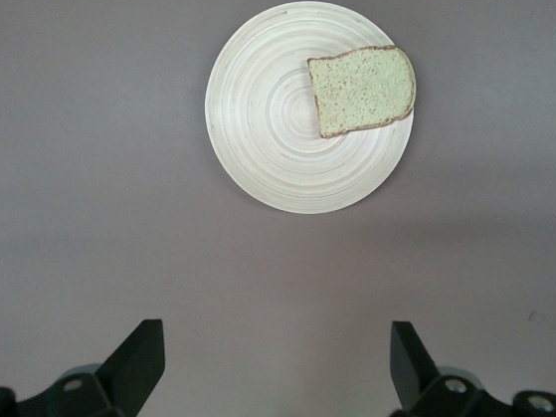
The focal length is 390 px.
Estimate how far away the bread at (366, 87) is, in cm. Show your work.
True size ≈ 14.0 cm
Edges: (315, 99), (414, 78)
Size in pixels = √((414 − 315)² + (99 − 78)²) = 101 px
Depth = focal length × true size ÷ size in pixels = 390 × 14.0 ÷ 101 = 54.1 cm
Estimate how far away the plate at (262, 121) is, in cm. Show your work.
True size ≈ 30.3 cm
Edges: (277, 6), (334, 209)
Size in pixels = √((334 − 277)² + (209 − 6)²) = 211 px
Depth = focal length × true size ÷ size in pixels = 390 × 30.3 ÷ 211 = 56.0 cm
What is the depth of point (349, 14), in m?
0.53
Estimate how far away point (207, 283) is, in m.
0.66
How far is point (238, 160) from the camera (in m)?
0.59
